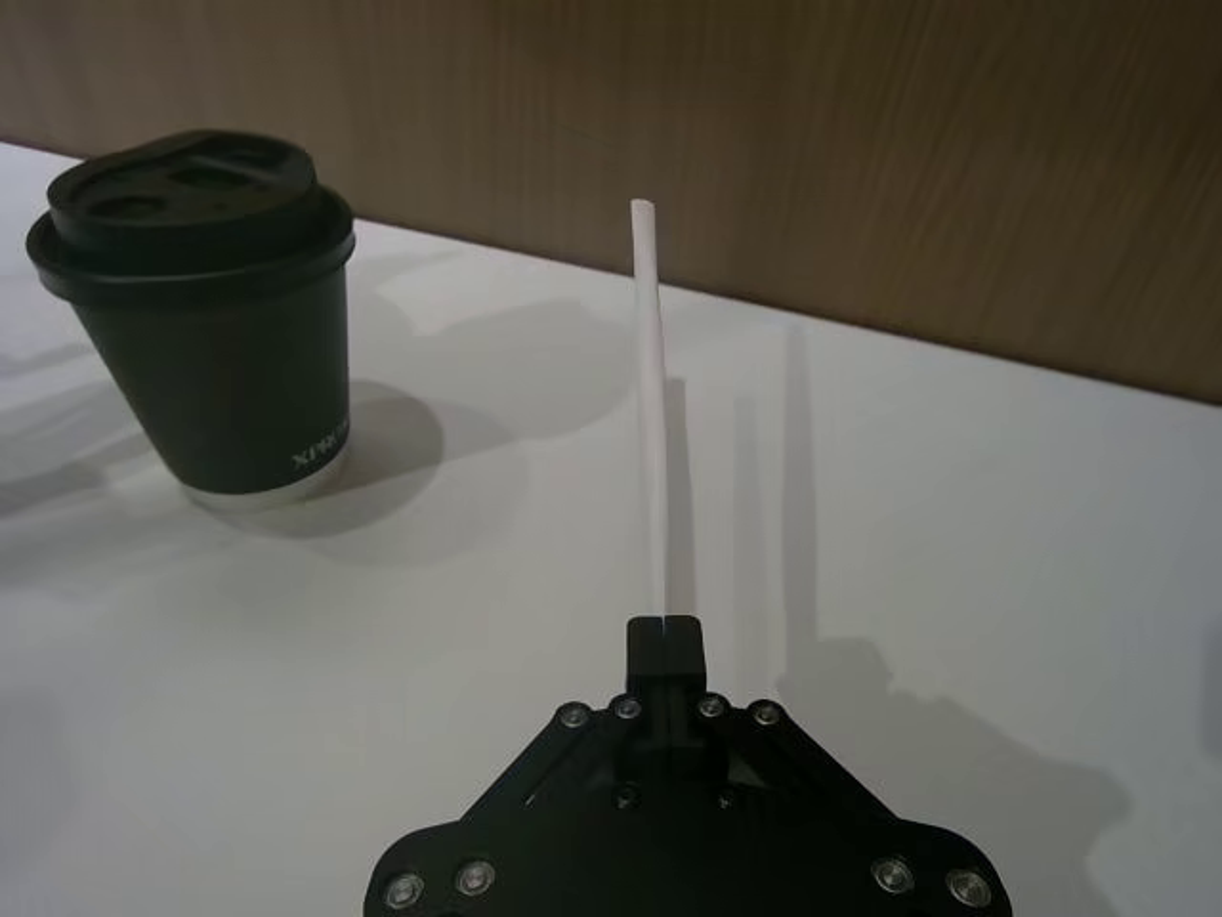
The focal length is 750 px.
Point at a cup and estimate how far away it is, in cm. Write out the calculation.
Pixel: (231, 323)
Edges: (114, 380), (353, 218)
Span in pixels = √((353 − 114)² + (380 − 218)²) = 289 px
Real span ≈ 8.7 cm
Distance from the camera = focal length × real span ÷ span in pixels = 750 × 8.7 ÷ 289 = 22.6 cm
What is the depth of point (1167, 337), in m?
0.369
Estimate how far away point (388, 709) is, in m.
0.213
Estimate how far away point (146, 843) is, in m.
0.180
